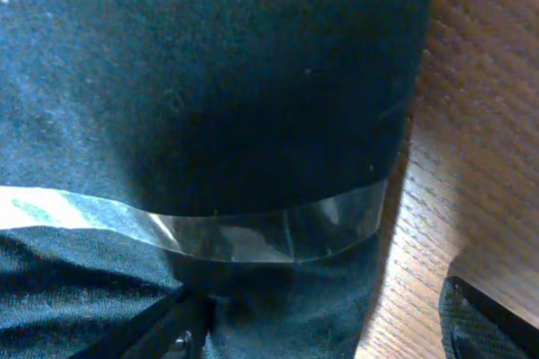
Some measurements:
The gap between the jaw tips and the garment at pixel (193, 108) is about 0.06 m.
